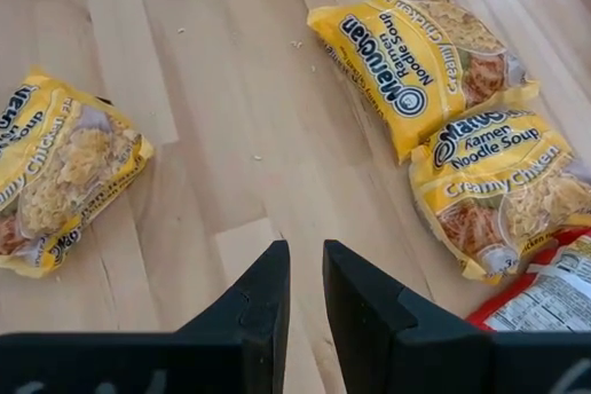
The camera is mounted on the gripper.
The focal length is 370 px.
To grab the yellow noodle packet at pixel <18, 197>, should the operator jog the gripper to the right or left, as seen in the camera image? Left
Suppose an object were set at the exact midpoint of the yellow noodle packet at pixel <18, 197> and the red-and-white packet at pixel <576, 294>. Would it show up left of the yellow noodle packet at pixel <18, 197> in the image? No
